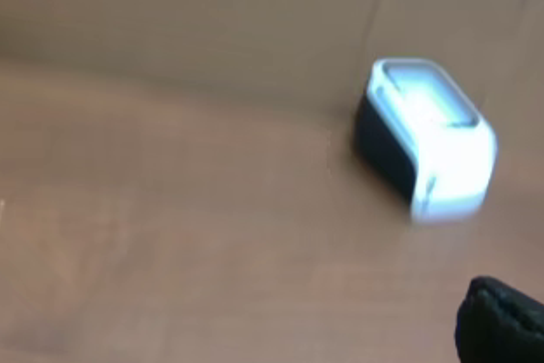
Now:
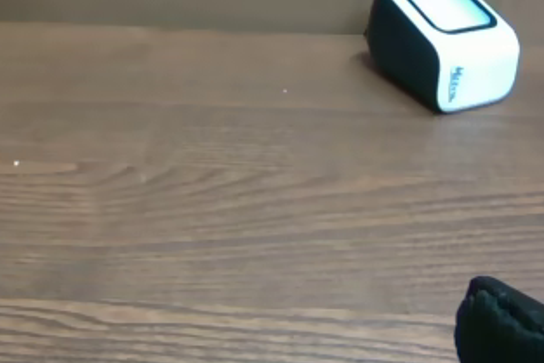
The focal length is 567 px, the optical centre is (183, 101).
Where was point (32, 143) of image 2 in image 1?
[18, 192]
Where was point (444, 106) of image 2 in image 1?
[420, 205]
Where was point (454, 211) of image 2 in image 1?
[423, 309]
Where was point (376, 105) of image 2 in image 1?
[355, 195]
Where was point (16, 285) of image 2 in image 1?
out of view
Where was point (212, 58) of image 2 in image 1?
[202, 129]
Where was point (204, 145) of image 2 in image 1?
[186, 215]
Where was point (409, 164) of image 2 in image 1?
[383, 257]
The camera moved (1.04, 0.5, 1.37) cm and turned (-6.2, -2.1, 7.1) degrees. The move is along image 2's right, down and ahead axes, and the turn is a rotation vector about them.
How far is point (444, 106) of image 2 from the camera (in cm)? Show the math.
Same point in image 1: (420, 205)
Lens distortion: small
With the camera's turn undone = (420, 205) rotated by (6.2, 2.1, -7.1) degrees = (449, 113)
Shift in y = 113 − 106 = 7 px, too small to triangulate
Depth by eye ≈ 47.1 cm
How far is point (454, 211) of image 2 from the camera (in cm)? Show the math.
Same point in image 1: (423, 309)
Lens distortion: small
With the camera's turn undone = (423, 309) rotated by (6.2, 2.1, -7.1) degrees = (460, 213)
Shift in x = 460 − 454 = 6 px, too small to triangulate
Depth by eye ≈ 36.5 cm
